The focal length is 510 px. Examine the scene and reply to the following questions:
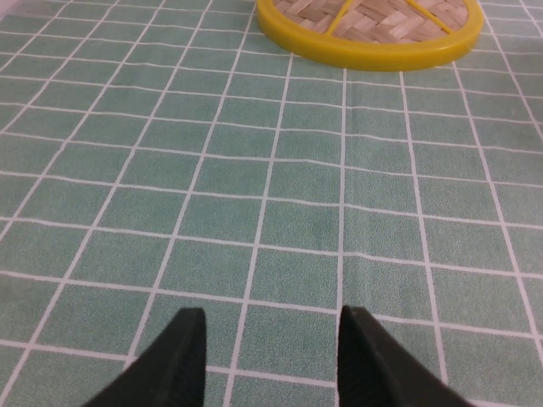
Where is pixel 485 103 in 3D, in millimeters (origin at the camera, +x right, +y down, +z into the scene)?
(168, -79, 412)

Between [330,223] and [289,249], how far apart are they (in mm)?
33

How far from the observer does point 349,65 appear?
0.443 m

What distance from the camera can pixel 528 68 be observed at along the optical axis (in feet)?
1.512

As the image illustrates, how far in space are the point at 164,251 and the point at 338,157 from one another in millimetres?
138

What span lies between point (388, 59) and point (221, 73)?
0.141m

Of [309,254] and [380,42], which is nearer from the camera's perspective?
[309,254]

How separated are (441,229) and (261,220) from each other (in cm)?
10.5

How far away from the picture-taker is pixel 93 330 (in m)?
0.236

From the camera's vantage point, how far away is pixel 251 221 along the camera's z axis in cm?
29.7

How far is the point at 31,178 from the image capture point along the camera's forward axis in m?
0.316

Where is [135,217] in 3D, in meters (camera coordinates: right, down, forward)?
(-0.079, 0.008, 0.294)

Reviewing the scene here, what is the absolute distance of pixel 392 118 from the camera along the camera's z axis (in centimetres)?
38.9

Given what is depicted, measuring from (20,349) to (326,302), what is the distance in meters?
0.145

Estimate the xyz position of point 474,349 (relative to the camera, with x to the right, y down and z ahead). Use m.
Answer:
(0.094, 0.068, 0.242)

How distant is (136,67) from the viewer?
1.404 feet

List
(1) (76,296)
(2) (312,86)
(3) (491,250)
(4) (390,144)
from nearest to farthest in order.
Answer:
1. (1) (76,296)
2. (3) (491,250)
3. (4) (390,144)
4. (2) (312,86)

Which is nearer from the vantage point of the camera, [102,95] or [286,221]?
[286,221]

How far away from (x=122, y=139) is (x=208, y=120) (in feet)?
0.209

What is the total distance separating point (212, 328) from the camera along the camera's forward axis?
0.792 ft

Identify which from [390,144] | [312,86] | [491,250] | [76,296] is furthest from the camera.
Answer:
[312,86]

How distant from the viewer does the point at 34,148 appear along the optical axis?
0.338 metres

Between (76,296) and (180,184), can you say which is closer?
(76,296)
